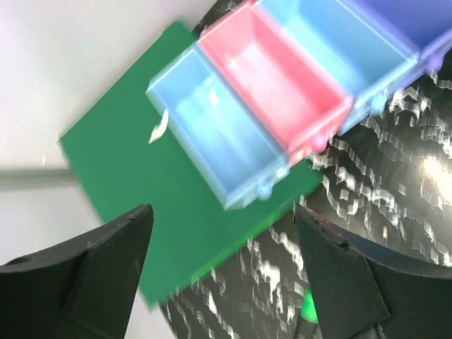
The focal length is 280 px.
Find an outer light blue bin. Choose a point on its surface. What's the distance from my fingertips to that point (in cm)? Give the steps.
Where the fingertips would meet: at (223, 207), depth ≈ 14.9 cm
Outer light blue bin: at (239, 159), depth ≈ 35.0 cm
Forward = object depth - fingertip depth = 35.0 - 14.9 = 20.1 cm
Right of the fingertips ≈ 1.7 cm
Down from the fingertips ≈ -3.6 cm
Total distance = √(forward² + right² + down²) = √(20.1² + 1.7² + (-3.6)²) = 20.5 cm
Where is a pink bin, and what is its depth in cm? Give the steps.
Position in the image: (295, 99)
Opposite edges: (229, 13), (328, 139)
Span in the image = √((328 - 229)² + (139 - 13)²) = 160 px
Real span ≈ 18.0 cm
Depth = focal length · real span / span in the image = 280 · 18.0 / 160 = 31.5 cm
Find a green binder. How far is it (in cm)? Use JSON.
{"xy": [124, 172], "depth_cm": 42.0}
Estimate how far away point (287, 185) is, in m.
0.329
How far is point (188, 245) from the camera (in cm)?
38.1
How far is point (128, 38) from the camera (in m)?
0.425
